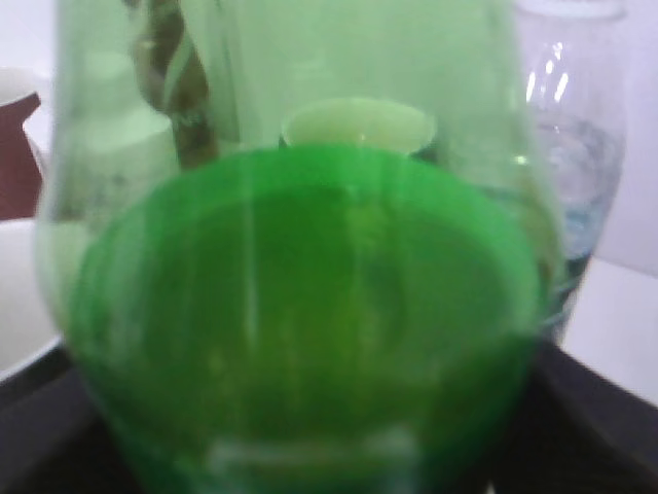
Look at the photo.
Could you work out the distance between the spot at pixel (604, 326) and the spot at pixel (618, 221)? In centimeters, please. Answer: 6.1 cm.
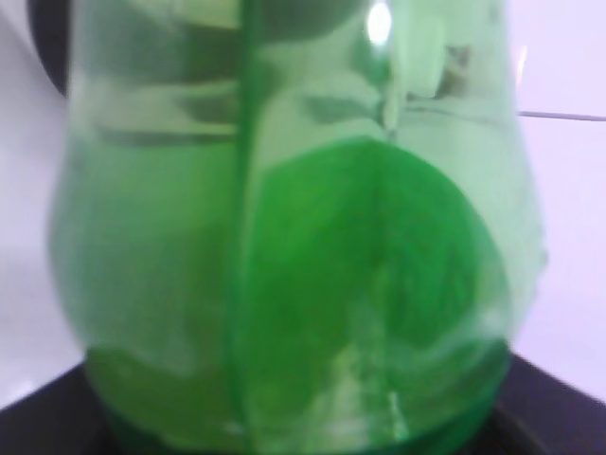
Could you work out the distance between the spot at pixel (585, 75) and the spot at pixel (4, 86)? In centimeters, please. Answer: 32.2 cm.
